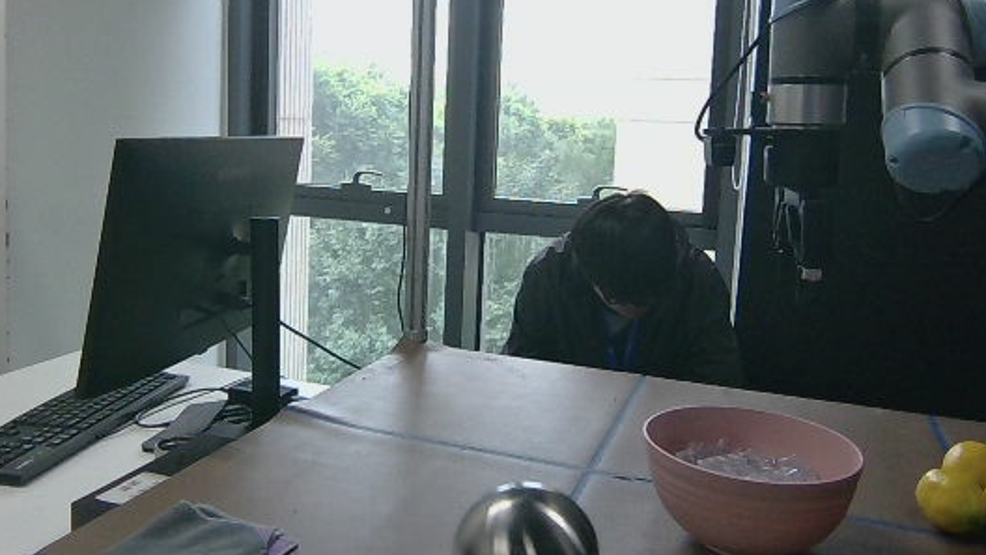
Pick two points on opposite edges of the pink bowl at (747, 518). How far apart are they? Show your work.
Actual span ≈ 17.0 cm
Edges: (654, 483), (856, 483)
Apparent span = 856 − 654 = 202 px
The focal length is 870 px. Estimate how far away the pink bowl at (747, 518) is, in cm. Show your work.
Distance from the camera = focal length × actual span ÷ apparent span = 870 × 17.0 ÷ 202 = 73.2 cm
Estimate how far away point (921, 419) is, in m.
1.19
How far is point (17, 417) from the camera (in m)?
1.29
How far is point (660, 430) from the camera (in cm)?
87.7
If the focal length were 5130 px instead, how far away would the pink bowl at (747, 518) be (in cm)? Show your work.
Distance from the camera = focal length × actual span ÷ apparent span = 5130 × 17.0 ÷ 202 = 431.7 cm
